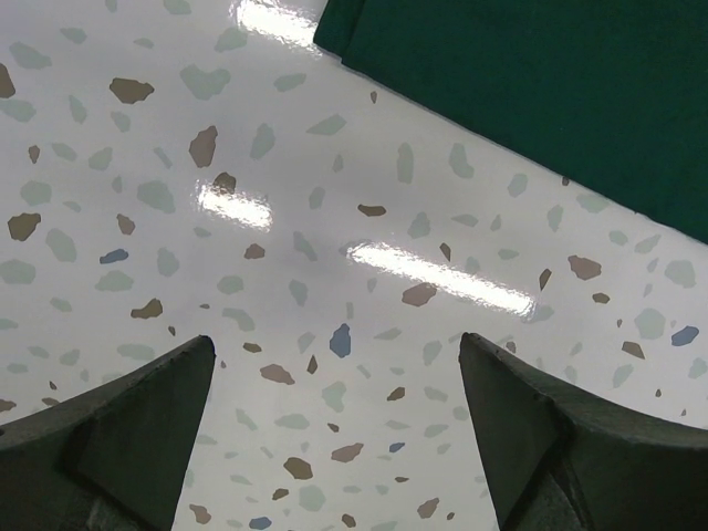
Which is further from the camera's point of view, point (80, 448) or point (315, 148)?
point (315, 148)

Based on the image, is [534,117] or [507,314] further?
[507,314]

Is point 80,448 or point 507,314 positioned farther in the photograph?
point 507,314

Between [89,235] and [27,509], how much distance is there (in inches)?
7.55

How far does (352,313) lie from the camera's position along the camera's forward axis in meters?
0.24

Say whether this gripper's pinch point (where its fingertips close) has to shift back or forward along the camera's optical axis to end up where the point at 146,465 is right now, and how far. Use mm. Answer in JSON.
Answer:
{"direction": "back", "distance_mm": 50}

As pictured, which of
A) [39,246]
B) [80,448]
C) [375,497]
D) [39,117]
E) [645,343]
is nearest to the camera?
[80,448]

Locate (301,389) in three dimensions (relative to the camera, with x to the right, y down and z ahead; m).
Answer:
(-0.036, 0.072, 0.258)

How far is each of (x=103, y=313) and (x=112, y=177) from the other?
0.255 ft

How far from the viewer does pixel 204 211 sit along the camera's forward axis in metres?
0.22

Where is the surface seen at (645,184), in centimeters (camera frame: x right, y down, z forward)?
(14.3, -4.3, 21.4)

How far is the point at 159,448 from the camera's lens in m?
0.10

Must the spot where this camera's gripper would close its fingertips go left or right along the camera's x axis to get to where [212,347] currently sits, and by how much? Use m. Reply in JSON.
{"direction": "left", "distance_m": 0.042}

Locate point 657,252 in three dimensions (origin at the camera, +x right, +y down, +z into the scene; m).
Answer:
(0.160, -0.009, 0.230)

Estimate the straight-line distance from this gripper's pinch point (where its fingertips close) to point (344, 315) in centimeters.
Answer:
9.3

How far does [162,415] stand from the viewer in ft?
0.35

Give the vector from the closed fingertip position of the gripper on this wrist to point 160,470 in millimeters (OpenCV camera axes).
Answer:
(-41, 25, -43)

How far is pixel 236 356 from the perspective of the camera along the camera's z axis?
250mm

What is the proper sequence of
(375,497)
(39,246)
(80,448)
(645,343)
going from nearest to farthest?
(80,448), (39,246), (645,343), (375,497)

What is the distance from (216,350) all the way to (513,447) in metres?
0.19

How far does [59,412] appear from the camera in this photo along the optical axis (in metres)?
0.08

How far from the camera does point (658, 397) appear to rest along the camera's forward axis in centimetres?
26.4

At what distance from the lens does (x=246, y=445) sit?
0.27 m

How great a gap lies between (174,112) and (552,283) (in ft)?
0.70

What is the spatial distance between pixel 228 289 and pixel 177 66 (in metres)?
0.11

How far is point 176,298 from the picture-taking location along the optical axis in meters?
0.24
